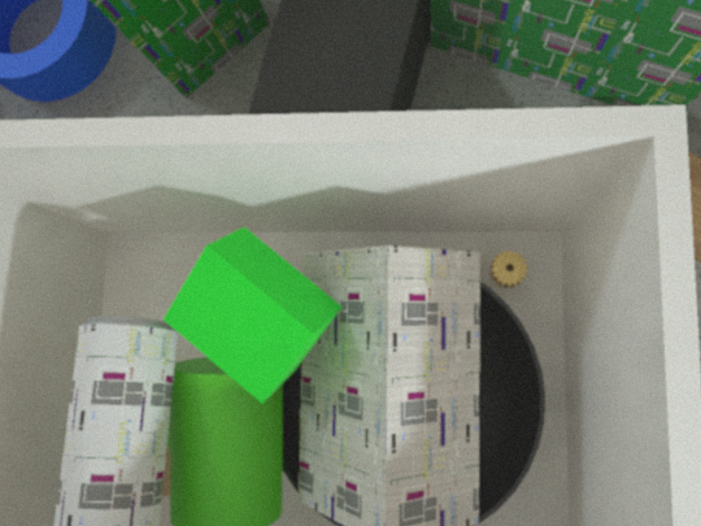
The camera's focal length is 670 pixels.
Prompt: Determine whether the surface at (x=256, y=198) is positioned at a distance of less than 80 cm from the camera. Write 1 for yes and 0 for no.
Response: 1

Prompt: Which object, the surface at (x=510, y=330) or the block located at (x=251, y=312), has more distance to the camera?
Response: the surface at (x=510, y=330)

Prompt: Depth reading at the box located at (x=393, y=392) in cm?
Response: approx. 34 cm

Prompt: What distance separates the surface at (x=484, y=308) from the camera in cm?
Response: approx. 46 cm

